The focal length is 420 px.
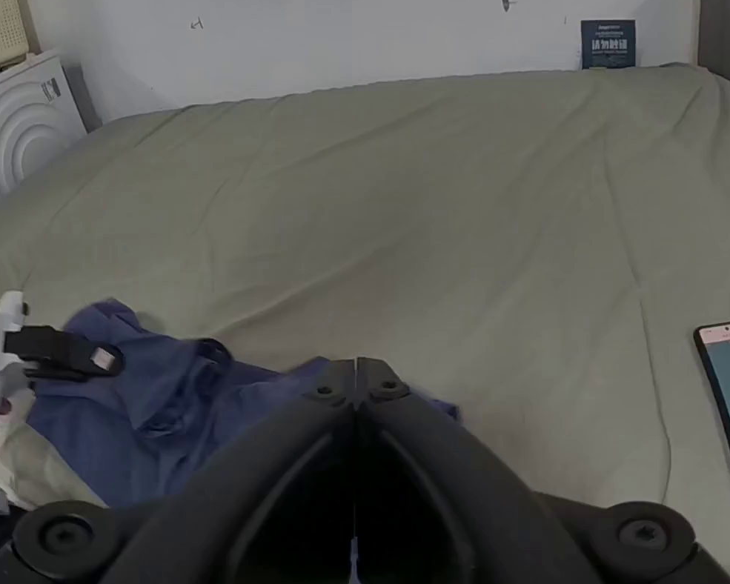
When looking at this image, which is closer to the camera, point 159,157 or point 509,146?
point 509,146

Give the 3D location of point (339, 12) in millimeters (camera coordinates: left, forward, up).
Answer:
(70, 1016, 793)

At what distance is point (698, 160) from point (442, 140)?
0.446m

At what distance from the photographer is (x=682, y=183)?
48.4 cm

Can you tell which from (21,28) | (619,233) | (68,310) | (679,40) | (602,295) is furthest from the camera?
(21,28)

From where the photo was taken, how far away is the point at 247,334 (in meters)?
0.453

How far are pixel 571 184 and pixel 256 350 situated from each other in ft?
1.535

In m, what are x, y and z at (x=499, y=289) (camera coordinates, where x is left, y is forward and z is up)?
(-0.144, 0.440, -0.001)

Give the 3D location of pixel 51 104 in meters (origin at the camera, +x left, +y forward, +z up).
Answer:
(1.154, 1.141, 0.611)

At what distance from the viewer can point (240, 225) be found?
0.605m

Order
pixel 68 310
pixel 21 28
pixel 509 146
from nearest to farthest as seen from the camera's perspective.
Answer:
1. pixel 68 310
2. pixel 509 146
3. pixel 21 28

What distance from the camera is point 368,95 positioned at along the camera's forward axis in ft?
3.186

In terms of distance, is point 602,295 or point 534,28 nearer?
point 602,295

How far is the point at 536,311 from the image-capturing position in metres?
0.410

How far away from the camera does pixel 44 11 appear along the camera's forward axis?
1114 mm

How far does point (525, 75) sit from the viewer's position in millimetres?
919

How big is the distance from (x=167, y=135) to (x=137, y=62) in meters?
0.542

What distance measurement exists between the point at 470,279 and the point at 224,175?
20.49 inches

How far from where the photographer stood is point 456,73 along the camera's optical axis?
1.087m

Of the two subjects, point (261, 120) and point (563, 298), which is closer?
point (563, 298)

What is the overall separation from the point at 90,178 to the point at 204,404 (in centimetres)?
85.1

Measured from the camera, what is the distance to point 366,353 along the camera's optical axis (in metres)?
0.416

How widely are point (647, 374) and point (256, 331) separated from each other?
0.393 metres
